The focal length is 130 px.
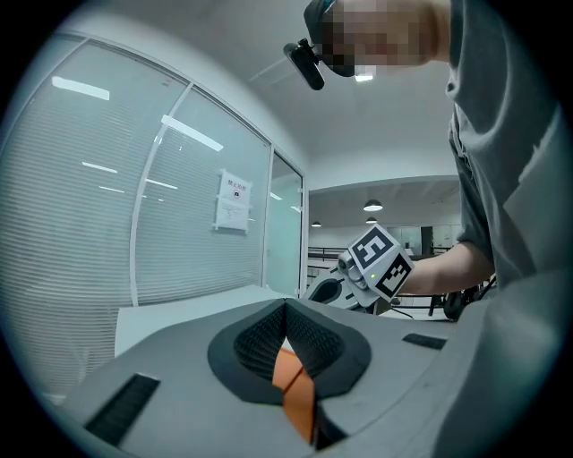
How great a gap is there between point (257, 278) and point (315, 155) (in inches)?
96.03

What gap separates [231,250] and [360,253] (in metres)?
1.06

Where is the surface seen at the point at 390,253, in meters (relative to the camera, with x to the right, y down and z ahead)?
(0.124, 0.029, 0.138)

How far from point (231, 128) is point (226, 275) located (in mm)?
1324

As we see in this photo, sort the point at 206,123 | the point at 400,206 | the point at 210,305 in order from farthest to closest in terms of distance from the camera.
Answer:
1. the point at 400,206
2. the point at 206,123
3. the point at 210,305

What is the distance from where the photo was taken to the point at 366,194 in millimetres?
4257

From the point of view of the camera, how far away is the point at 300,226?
2.28 meters

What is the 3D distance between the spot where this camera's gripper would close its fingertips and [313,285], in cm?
14.2

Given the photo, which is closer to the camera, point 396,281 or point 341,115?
point 396,281

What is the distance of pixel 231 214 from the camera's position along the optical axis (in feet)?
3.49

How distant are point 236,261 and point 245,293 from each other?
0.29m

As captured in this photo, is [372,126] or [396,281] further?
[372,126]

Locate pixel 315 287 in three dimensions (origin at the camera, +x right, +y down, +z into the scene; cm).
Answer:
(5.1, 10.6, 23.1)

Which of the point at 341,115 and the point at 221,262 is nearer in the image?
the point at 221,262

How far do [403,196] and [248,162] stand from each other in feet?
18.37

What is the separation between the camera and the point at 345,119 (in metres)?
2.07

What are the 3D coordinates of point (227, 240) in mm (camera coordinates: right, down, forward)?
(-484, 88, 1041)

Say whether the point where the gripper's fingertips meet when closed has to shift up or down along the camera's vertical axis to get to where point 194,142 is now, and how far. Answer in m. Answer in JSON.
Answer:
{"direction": "up", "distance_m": 0.693}

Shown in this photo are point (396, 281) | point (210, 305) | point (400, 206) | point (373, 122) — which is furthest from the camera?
point (400, 206)

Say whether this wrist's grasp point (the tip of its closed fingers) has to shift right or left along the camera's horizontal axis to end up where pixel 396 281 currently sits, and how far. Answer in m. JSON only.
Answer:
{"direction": "right", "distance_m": 0.137}

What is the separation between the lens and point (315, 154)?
2.45 meters

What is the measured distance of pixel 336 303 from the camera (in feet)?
0.59

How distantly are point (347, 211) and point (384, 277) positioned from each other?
16.488ft

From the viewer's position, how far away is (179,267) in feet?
2.34

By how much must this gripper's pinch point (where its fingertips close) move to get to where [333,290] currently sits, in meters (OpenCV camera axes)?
(0.075, 0.057, 0.116)

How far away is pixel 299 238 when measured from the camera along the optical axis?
225.1 centimetres

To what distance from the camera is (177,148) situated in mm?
679
